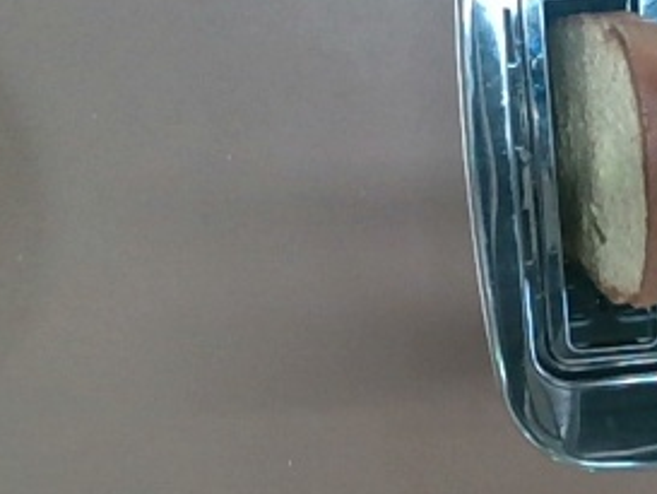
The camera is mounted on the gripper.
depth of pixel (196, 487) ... 24.0 inches
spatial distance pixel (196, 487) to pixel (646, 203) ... 15.7 inches
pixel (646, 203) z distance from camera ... 11.6 inches
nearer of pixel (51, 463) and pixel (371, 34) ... Pixel (371, 34)
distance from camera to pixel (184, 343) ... 23.2 inches
